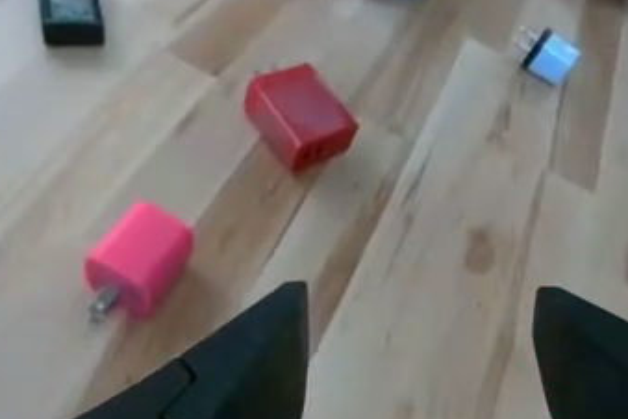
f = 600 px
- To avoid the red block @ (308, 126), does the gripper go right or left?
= right
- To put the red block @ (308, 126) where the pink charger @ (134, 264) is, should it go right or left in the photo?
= left
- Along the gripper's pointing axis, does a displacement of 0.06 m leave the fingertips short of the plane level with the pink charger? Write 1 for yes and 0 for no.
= 1
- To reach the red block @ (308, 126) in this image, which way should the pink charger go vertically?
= up
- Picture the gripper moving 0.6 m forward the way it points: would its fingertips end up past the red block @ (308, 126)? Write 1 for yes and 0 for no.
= 1
